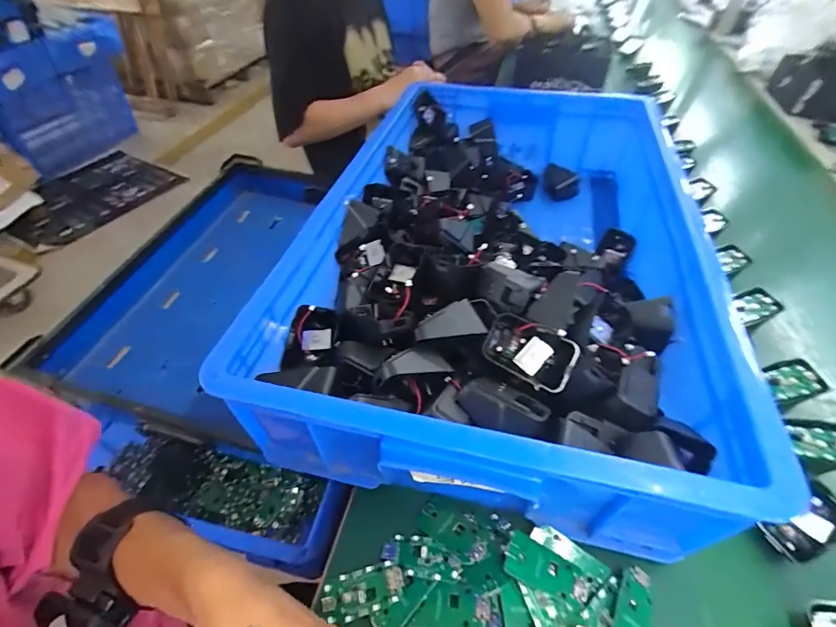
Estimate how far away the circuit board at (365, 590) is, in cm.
32.3
